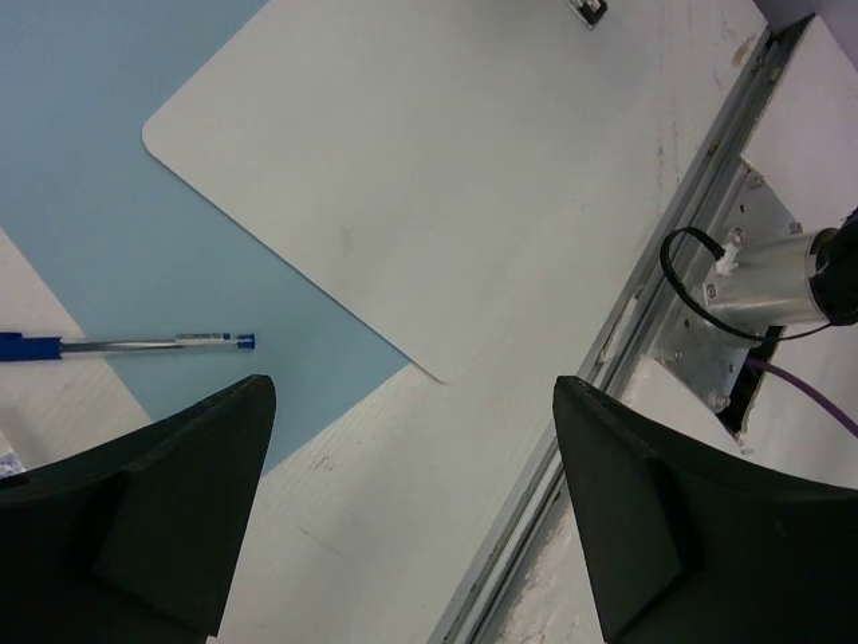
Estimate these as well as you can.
Distance from the claw tips to the blue pen is estimated at 19.1 cm.
